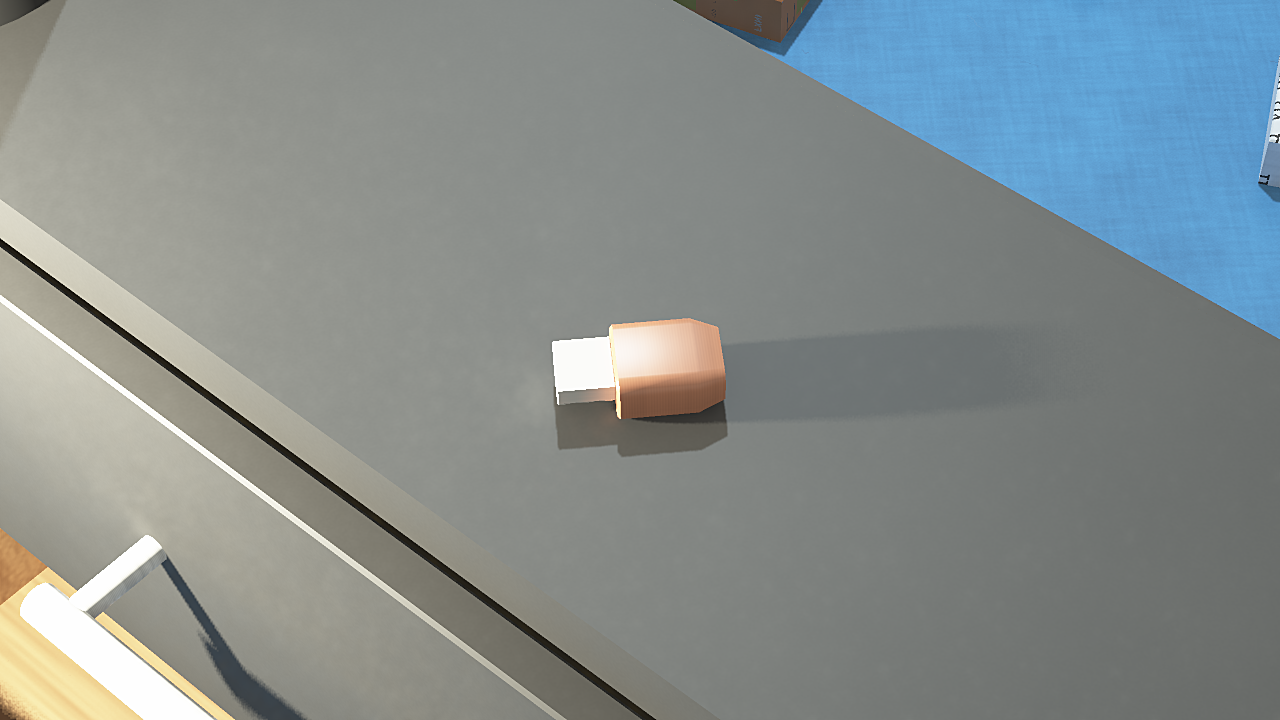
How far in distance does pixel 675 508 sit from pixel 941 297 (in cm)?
8.4

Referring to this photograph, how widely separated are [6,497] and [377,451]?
196mm

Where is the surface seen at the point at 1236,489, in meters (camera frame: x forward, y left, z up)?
(0.497, -0.125, -0.027)

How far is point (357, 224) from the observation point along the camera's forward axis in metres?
0.550

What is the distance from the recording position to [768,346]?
52.4cm

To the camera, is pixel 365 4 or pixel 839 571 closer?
pixel 839 571

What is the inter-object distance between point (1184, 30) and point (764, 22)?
0.625 feet

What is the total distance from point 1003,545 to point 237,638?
210 mm

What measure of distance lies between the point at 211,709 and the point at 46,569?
9.0cm

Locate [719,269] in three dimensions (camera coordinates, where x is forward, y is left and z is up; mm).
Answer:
(540, -18, 21)

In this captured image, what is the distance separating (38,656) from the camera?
2.745ft

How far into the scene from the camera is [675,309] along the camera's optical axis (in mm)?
532

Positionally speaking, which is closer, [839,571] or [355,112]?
[839,571]

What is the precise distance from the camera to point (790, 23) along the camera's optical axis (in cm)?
107.1

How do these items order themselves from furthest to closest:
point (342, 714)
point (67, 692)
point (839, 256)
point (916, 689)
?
point (67, 692)
point (342, 714)
point (839, 256)
point (916, 689)

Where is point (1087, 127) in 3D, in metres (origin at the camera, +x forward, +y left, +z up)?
(1.030, -0.195, 0.101)

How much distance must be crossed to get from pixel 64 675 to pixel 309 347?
1.149 ft

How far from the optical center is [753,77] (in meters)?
0.581

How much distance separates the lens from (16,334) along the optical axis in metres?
0.571

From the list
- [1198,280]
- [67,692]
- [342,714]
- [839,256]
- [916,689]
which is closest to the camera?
[916,689]

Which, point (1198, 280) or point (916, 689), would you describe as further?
point (1198, 280)

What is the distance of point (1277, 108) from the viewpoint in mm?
998

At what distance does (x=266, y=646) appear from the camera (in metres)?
0.585
